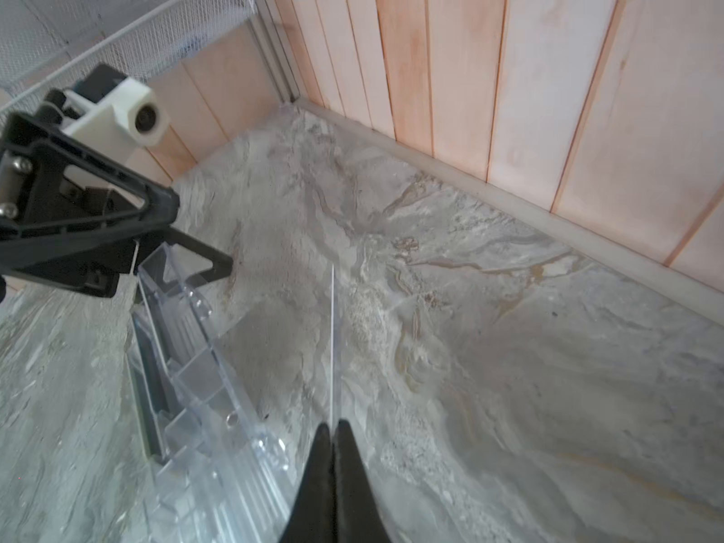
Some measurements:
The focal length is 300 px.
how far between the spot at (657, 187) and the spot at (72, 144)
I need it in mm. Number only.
326
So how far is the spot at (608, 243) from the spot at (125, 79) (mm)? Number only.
359
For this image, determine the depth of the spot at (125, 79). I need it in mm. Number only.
192
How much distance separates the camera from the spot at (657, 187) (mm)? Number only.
205
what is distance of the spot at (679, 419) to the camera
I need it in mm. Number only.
163
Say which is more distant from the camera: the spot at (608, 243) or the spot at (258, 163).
spot at (258, 163)
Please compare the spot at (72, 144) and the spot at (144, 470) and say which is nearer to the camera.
spot at (72, 144)
